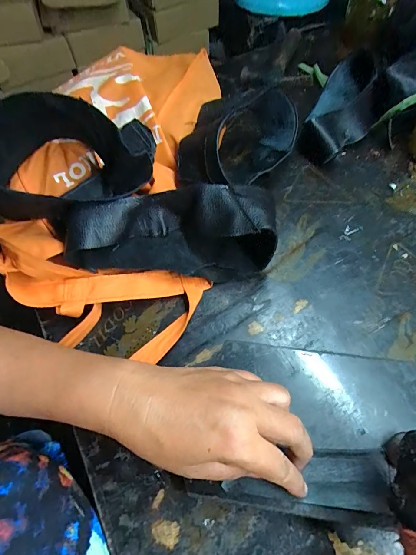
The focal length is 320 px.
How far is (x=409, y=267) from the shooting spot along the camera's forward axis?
0.37 m

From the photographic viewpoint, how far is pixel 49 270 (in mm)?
334

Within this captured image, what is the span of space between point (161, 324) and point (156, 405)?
14.4 cm

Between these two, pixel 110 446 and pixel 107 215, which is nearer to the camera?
pixel 110 446

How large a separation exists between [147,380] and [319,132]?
1.280ft

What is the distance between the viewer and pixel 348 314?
34.8cm

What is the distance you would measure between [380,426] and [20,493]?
28.0cm

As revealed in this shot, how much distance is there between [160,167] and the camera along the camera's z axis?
1.319ft

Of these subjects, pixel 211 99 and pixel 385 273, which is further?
pixel 211 99

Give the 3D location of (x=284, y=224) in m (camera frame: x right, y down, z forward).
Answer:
(0.099, -0.068, 0.414)

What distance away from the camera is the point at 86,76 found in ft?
1.46

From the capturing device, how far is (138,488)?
0.902 ft

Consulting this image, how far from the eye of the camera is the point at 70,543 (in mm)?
229

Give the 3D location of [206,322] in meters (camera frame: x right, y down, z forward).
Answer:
(-0.001, 0.050, 0.353)

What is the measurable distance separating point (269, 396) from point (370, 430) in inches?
4.09

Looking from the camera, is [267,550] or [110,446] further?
[110,446]

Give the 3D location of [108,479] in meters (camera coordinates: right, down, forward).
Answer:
(-0.087, 0.176, 0.280)

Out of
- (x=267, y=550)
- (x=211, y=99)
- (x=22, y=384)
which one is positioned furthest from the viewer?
(x=211, y=99)

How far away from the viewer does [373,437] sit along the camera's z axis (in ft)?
0.87

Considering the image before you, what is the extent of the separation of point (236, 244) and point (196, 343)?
0.369 feet

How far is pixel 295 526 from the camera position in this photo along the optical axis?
0.26m

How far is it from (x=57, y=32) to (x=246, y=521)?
1.09 m

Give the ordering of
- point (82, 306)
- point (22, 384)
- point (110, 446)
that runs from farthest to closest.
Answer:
point (82, 306), point (110, 446), point (22, 384)
